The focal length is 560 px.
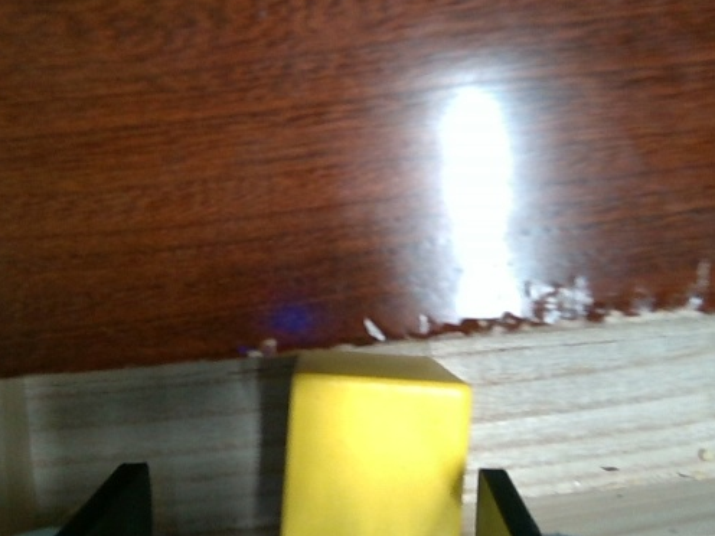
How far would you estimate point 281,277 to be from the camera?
11.1cm

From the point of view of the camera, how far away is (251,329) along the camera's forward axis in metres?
0.11

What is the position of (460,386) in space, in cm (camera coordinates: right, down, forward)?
(2.8, 3.3, 15.3)

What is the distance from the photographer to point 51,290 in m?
0.11

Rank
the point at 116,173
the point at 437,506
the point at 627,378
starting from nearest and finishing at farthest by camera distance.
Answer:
the point at 116,173 < the point at 437,506 < the point at 627,378

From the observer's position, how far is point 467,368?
0.679ft

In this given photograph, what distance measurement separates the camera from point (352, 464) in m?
0.15

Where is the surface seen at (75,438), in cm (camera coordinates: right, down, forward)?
(-9.9, 6.0, 19.2)

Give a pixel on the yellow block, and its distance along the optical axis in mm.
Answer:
(374, 456), 150 mm

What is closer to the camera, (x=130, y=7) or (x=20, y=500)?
(x=130, y=7)

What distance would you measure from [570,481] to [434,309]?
0.14 metres

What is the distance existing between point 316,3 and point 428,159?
0.04m

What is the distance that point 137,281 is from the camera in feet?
0.36

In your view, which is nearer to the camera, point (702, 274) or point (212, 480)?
point (702, 274)

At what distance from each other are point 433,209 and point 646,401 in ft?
0.49

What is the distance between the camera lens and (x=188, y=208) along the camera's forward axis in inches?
4.34

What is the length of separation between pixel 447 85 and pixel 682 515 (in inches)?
6.61

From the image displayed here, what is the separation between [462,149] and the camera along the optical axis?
0.11 metres
